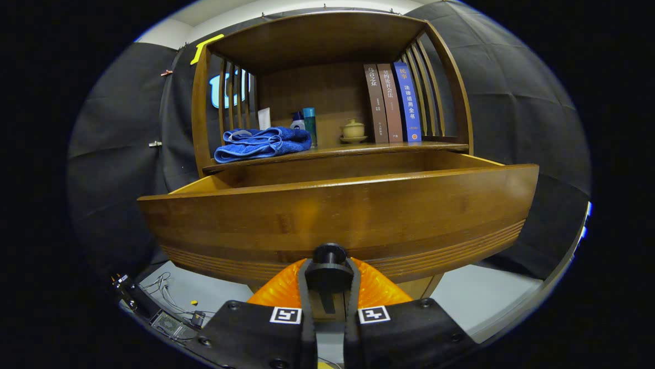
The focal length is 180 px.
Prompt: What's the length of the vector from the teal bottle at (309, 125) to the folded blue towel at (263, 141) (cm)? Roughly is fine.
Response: My estimate is 24 cm.

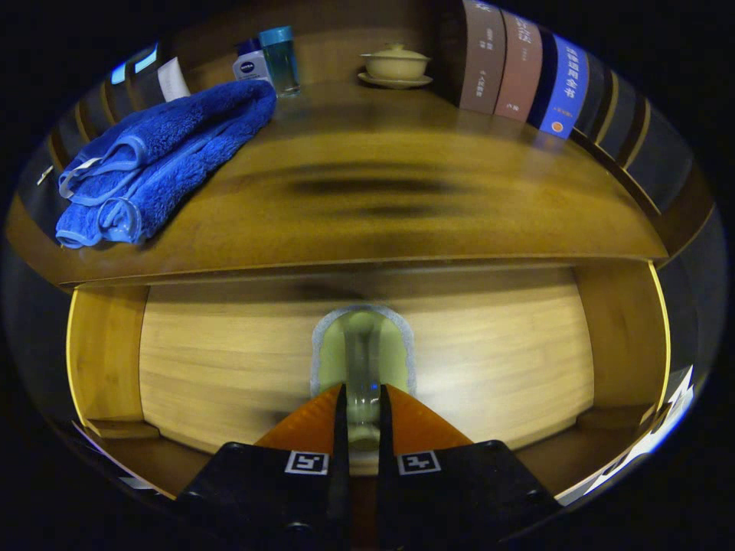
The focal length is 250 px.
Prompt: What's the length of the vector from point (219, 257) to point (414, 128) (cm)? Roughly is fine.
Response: My estimate is 15 cm.

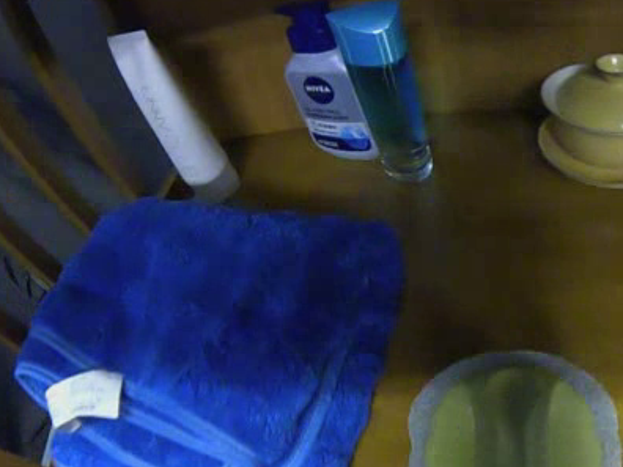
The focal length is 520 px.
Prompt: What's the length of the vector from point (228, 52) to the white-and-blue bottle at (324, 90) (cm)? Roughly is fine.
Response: My estimate is 11 cm.

